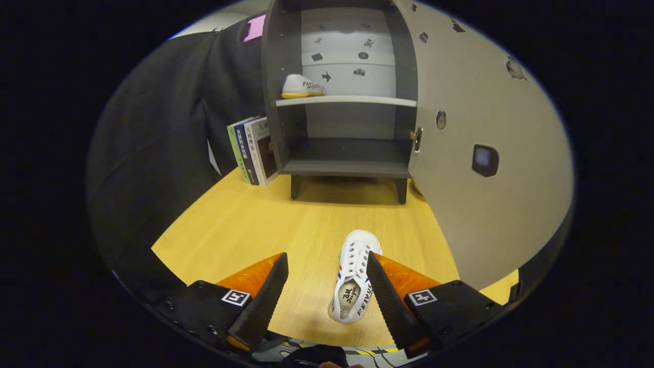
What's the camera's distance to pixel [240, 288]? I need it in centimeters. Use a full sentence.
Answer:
Relative to the camera, pixel [240, 288] sits at a depth of 6.5cm.
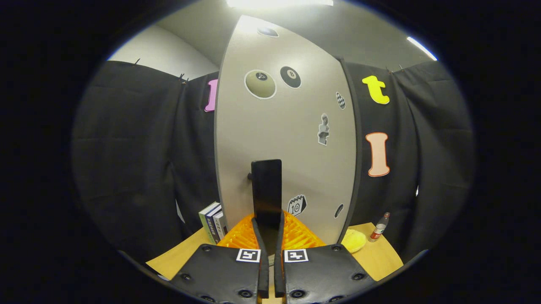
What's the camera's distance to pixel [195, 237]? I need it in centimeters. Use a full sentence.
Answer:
Relative to the camera, pixel [195, 237] sits at a depth of 28.7cm.
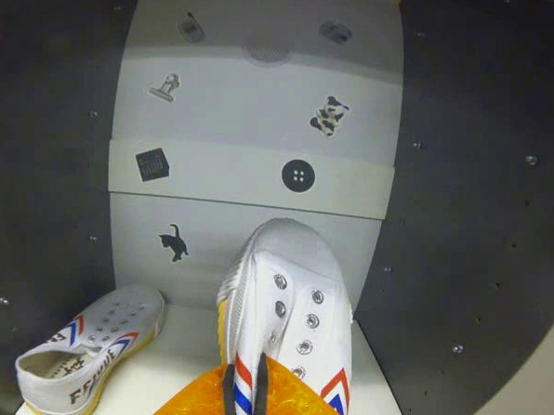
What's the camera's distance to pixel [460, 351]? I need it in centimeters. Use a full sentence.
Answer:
Relative to the camera, pixel [460, 351] sits at a depth of 20.0cm.
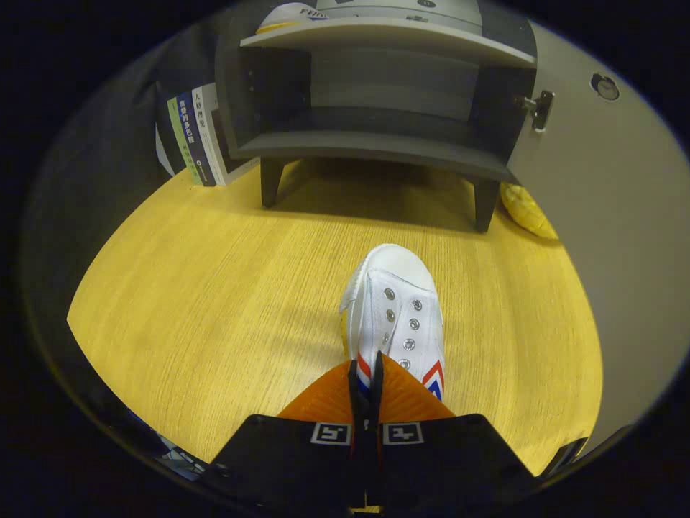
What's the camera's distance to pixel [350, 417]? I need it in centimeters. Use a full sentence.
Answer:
Relative to the camera, pixel [350, 417] sits at a depth of 7.5cm.
